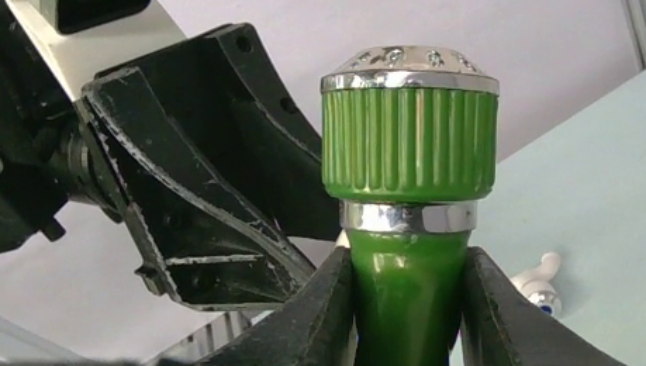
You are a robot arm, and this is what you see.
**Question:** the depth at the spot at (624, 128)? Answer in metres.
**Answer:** 0.754 m

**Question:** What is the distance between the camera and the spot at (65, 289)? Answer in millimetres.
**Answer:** 825 mm

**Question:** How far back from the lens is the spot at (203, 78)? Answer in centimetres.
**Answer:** 27.0 cm

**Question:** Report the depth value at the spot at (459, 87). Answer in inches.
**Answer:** 4.7 in

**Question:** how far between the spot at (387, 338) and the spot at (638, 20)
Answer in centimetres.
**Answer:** 88.8 cm

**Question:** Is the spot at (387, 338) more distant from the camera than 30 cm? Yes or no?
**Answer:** No

